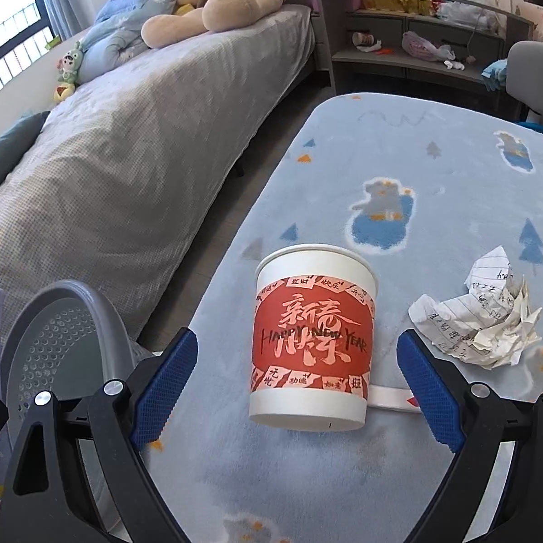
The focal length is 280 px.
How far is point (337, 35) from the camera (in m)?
0.893
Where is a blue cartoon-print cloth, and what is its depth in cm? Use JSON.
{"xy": [419, 186], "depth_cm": 24.3}
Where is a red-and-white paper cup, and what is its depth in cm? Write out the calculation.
Position in the image: (316, 293)
Edge pixels: (253, 334), (372, 340)
Span in the image = √((372 − 253)² + (340 − 334)²) = 119 px
True span ≈ 5.5 cm
Distance from the camera = focal length × true span ÷ span in the image = 280 × 5.5 ÷ 119 = 12.9 cm
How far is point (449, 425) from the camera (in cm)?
6.3
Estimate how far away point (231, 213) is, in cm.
87.3
